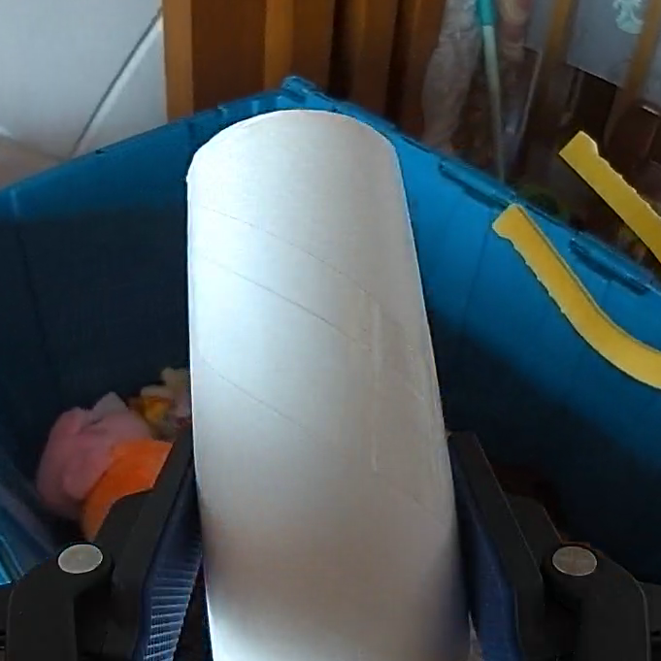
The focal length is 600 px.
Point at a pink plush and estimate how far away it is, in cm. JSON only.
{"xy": [75, 459], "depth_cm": 41.1}
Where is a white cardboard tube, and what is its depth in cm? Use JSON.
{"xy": [322, 459], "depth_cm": 8.4}
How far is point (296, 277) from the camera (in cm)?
9.5
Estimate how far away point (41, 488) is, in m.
0.415
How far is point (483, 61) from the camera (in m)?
1.064
